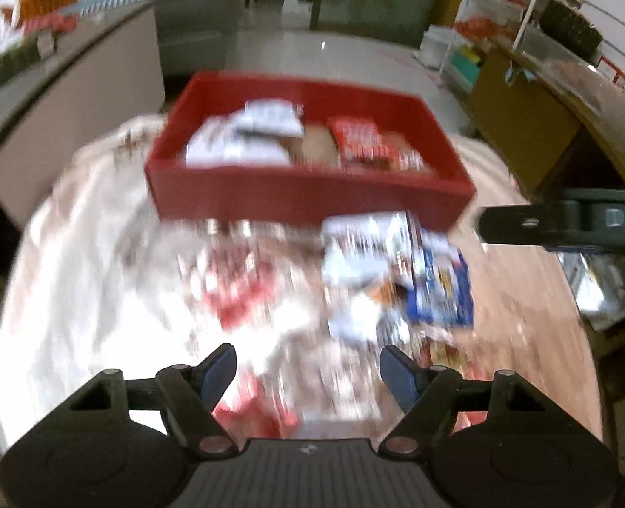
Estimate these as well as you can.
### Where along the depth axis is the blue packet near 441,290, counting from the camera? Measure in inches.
The depth is 10.1 inches.

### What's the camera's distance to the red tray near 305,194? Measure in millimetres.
About 253 millimetres.

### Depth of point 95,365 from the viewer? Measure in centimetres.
The depth is 19.0 centimetres.

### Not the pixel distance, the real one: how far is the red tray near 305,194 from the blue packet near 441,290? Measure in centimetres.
It's about 14.1 centimetres.

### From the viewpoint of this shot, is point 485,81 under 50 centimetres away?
No

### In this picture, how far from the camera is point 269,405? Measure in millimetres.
Close to 201 millimetres.

